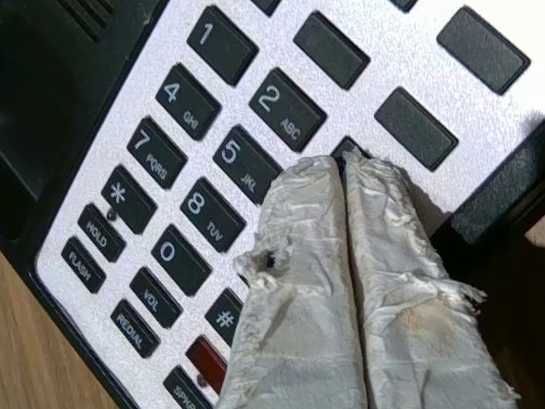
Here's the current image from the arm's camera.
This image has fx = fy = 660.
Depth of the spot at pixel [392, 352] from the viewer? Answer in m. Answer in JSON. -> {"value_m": 0.084}
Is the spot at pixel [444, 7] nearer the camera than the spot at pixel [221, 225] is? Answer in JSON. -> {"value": true}
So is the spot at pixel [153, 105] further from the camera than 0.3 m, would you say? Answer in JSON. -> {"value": false}
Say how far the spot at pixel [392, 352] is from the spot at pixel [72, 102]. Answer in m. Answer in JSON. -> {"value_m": 0.134}
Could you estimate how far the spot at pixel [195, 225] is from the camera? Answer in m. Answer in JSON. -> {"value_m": 0.166}
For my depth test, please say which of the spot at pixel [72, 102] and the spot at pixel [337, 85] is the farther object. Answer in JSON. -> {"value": "spot at pixel [72, 102]"}
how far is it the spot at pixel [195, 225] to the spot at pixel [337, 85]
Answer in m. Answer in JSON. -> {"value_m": 0.051}
